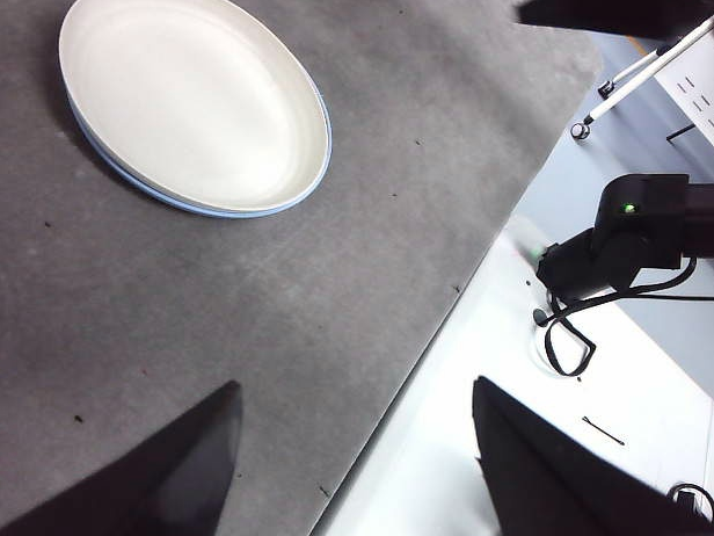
- In this photo, does the spot at 101,444 lie less than 24 in from the point the shot was taken from?
A. No B. Yes
- B
- In this photo, does the spot at 87,149 lie less than 10 in from the point the shot was taken from?
A. Yes B. No
- B
- In this photo, does the spot at 23,343 lie less than 20 in from the point the shot was taken from?
A. Yes B. No
- A
- In this photo, does the spot at 301,514 lie less than 7.4 in from the point the shot was taken from?
A. Yes B. No
- B
- In this photo, does the spot at 658,360 lie less than 50 in from the point the shot was taken from?
A. Yes B. No
- A
- In this photo, does the spot at 501,84 lie less than 70 in from the point the shot was taken from?
A. Yes B. No
- A
- The spot at 434,223 is less than 13 in from camera, true?
A. No B. Yes
- A
